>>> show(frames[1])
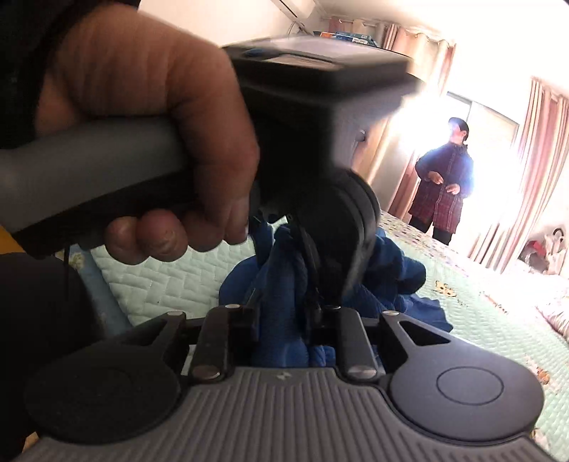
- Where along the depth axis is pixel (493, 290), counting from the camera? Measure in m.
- Approx. 0.79 m.
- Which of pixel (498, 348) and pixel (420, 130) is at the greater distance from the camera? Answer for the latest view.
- Pixel (420, 130).
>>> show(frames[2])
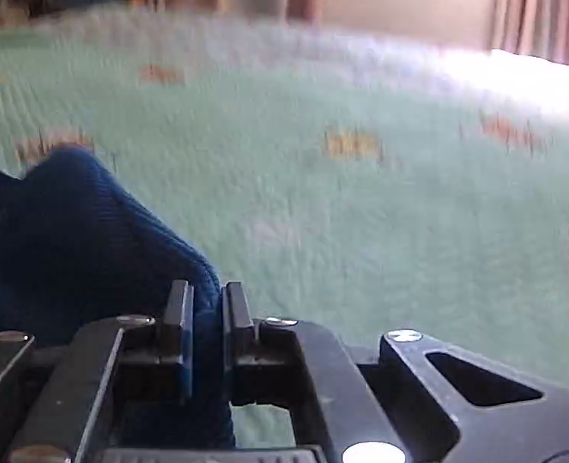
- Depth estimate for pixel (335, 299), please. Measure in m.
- Approx. 0.37 m.
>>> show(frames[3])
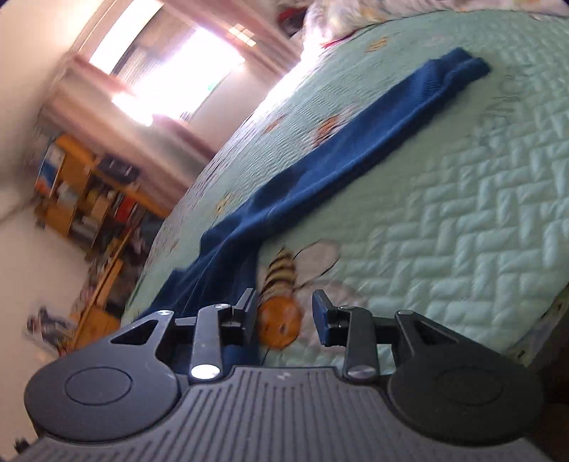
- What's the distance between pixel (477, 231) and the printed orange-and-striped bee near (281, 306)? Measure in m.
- Approx. 0.16 m.
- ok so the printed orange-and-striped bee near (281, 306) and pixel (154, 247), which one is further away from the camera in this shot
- Pixel (154, 247).
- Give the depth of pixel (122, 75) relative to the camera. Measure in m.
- Approx. 2.37 m.
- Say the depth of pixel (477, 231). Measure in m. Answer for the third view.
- Approx. 0.12 m.
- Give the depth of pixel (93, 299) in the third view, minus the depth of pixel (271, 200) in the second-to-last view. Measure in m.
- 1.02 m.
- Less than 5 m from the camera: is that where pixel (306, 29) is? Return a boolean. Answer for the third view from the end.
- True
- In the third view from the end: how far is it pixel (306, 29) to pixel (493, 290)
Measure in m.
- Approx. 2.98 m.
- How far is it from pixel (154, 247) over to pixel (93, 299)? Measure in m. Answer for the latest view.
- Approx. 0.72 m.
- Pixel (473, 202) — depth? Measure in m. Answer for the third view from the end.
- Approx. 2.13 m.
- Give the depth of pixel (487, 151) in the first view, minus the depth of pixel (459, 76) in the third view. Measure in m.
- 2.14 m.
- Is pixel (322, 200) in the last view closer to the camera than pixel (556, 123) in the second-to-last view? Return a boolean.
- True
